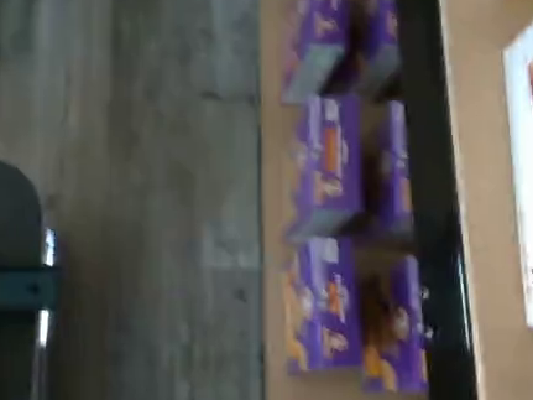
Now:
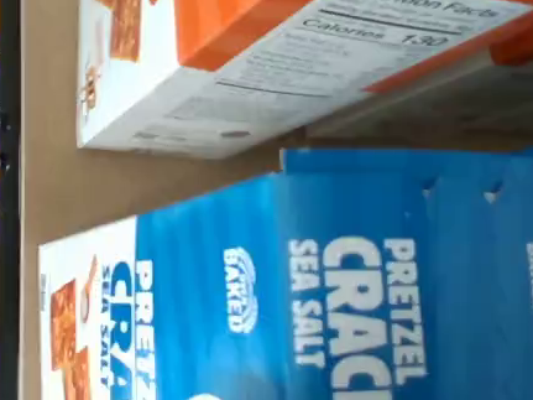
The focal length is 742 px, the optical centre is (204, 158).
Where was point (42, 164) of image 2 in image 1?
[496, 340]
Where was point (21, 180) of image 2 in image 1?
[473, 354]
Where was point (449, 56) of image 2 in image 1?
out of view
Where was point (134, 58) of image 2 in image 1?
out of view
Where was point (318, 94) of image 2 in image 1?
out of view
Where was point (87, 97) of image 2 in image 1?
out of view
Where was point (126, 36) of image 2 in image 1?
out of view
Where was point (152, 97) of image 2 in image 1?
out of view
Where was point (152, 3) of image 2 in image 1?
out of view
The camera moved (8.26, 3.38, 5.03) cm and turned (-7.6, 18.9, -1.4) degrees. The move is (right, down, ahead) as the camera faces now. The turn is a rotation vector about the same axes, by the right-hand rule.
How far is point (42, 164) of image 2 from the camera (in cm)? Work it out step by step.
In image 1: (496, 340)
Lens distortion: small
Without the rotation = (496, 340) rotated by (7.6, -18.9, 1.4) degrees = (231, 233)
Disparity in x = 231 - 42 = 189 px
Pixels from centre = 231 - 204 = 27 px
Depth = (focal length · move right - pixels from centre · move ahead) / disparity = (742 · 8.26 - 27 · 5.03) / 189 = (6128.92 - 135.81) / 189 = 5993.11 / 189 = 31.7 cm
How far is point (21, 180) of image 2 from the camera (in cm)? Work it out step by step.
In image 1: (473, 354)
Lens distortion: small
Without the rotation = (473, 354) rotated by (7.6, -18.9, 1.4) degrees = (211, 246)
Disparity in x = 211 - 21 = 190 px
Pixels from centre = 211 - 204 = 7 px
Depth = (focal length · move right - pixels from centre · move ahead) / disparity = (742 · 8.26 - 7 · 5.03) / 190 = (6128.92 - 35.21) / 190 = 6093.71 / 190 = 32.1 cm
